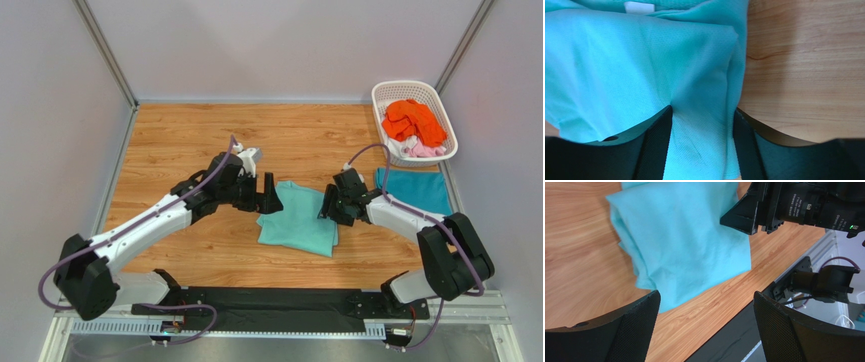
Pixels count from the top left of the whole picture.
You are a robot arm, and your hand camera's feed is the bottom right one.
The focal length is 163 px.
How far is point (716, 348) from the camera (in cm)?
36.4
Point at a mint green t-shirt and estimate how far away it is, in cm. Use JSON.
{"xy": [684, 238], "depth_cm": 28.1}
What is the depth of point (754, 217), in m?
0.247
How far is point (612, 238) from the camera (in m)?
0.239
